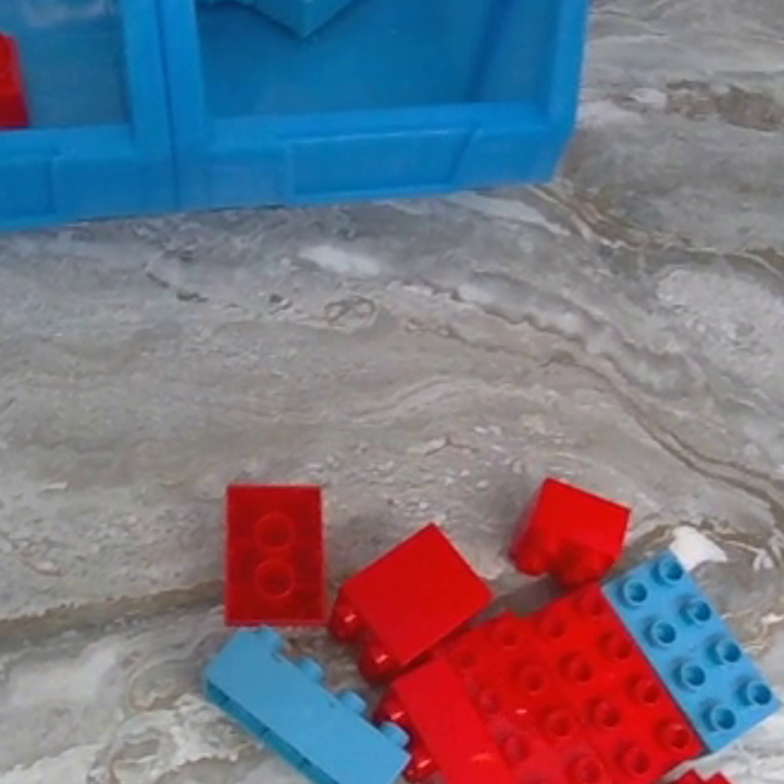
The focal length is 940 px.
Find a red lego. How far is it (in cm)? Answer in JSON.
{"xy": [275, 544], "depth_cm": 30.3}
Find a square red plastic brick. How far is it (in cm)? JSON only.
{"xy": [418, 592], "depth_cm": 29.4}
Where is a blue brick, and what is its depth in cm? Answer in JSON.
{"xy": [275, 692], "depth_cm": 27.5}
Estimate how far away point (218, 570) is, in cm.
32.1
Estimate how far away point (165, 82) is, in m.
0.312
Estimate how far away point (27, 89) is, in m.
0.395
